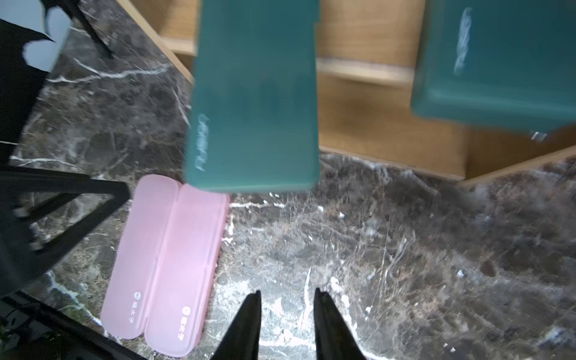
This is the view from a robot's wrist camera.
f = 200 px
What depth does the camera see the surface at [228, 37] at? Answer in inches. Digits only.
4.4
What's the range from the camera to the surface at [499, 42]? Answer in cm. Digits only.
8.6
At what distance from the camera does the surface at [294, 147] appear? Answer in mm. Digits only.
96
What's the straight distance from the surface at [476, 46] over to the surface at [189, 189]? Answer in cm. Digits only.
32.6
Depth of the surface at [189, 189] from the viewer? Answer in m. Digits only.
0.309
